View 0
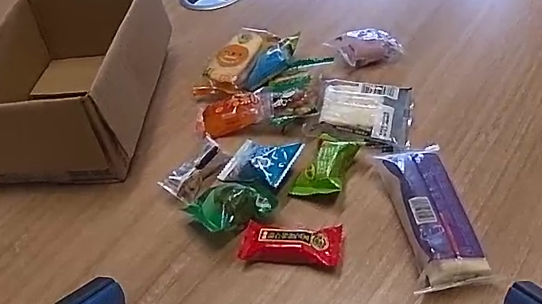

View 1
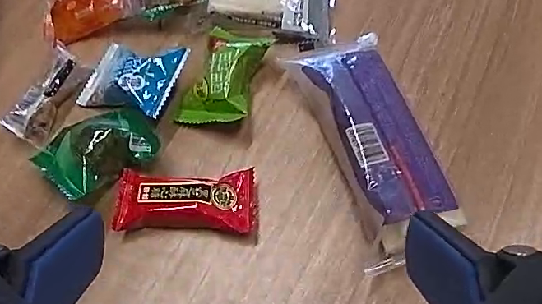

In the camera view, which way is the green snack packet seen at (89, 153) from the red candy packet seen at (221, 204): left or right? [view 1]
left

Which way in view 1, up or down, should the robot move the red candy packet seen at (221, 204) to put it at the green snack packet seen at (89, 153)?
up

